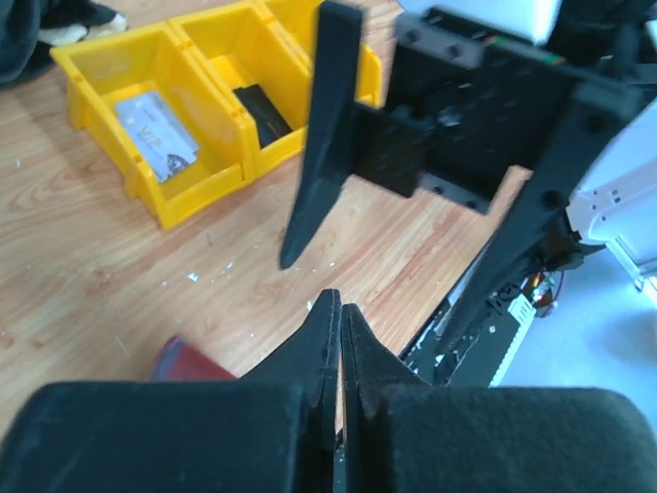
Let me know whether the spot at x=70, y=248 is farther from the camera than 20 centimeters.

Yes.

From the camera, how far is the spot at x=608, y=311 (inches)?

It's about 30.2 inches away.

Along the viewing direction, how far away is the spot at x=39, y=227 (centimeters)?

Roughly 41.1 centimeters.

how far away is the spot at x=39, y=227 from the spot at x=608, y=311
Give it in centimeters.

It's about 85.3 centimeters.

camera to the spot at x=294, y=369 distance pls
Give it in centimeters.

The camera is 8.8 centimeters from the spot at x=294, y=369.

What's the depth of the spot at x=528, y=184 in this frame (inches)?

Around 7.0 inches.

